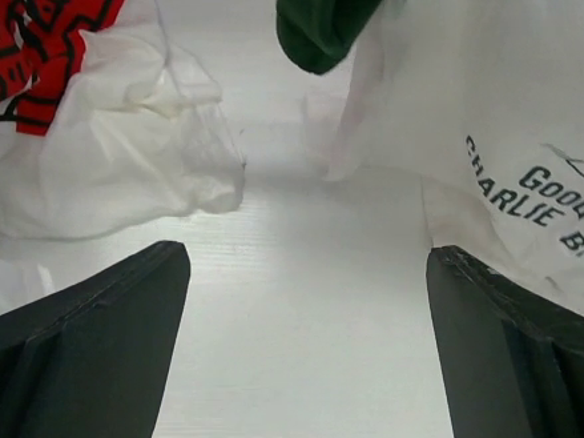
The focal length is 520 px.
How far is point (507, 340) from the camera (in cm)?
8.9
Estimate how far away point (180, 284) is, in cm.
14.4
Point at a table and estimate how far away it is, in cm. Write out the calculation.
Location: (303, 400)
Endpoints: (8, 258), (419, 198)
Span in the image = sqrt((419 - 8)**2 + (258 - 198)**2) = 415 px
Actual span ~ 38.8 cm
Depth = focal length * actual span / span in the image = 520 * 38.8 / 415 = 48.6 cm
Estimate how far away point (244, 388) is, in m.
0.46
